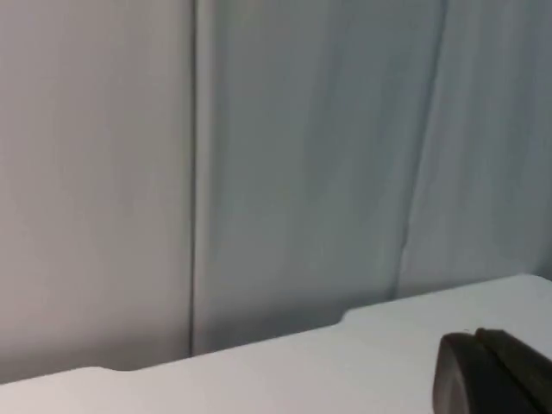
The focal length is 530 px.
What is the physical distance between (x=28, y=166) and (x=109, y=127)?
9.8 centimetres

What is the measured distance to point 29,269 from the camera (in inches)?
25.41

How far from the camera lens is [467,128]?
2.804 feet

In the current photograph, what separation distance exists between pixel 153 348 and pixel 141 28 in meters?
0.429

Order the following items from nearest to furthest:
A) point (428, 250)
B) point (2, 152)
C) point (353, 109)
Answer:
point (2, 152), point (353, 109), point (428, 250)

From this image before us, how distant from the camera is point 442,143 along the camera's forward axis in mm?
849

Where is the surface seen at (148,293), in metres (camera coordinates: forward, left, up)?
(0.721, 0.177, -0.105)

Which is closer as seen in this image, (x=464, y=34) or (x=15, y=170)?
(x=15, y=170)

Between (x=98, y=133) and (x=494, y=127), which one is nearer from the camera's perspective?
(x=98, y=133)

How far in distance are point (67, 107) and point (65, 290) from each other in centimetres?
23.2

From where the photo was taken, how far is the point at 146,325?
2.421 feet

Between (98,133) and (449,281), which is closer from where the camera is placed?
(98,133)

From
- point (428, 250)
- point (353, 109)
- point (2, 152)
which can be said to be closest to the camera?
point (2, 152)

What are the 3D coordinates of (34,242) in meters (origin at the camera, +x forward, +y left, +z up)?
(0.635, 0.291, -0.031)

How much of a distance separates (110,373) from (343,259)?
38.5cm

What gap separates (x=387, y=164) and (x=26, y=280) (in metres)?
0.525

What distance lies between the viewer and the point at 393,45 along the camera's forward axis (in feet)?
2.413

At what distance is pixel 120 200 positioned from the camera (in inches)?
25.78

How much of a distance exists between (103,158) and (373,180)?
1.303 ft

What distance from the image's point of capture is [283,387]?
27.81 inches

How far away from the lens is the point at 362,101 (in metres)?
0.746

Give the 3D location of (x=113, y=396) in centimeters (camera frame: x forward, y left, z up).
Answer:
(66.1, 20.5, -22.3)

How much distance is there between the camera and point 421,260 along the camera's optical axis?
3.086 feet
